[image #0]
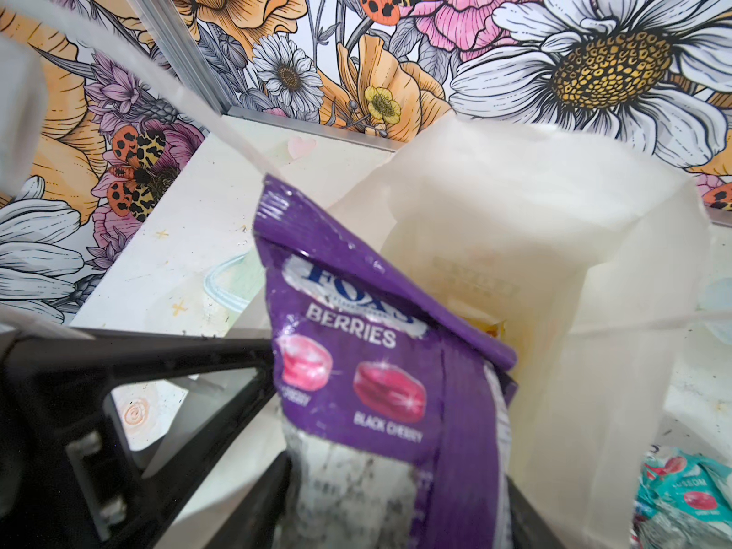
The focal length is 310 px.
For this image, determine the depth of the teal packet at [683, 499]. 8.8 in
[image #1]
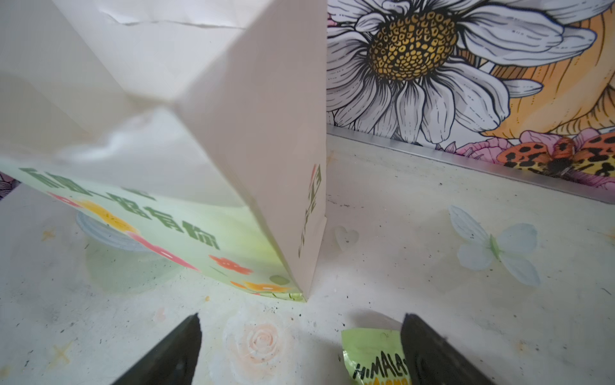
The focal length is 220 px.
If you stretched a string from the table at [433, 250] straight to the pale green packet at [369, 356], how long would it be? 6.1 in
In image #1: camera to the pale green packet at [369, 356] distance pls 8.2 in
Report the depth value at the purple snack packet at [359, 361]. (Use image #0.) 3.0 in
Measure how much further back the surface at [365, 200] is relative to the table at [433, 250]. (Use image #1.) 1.7 in
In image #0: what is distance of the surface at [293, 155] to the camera 21.3 in
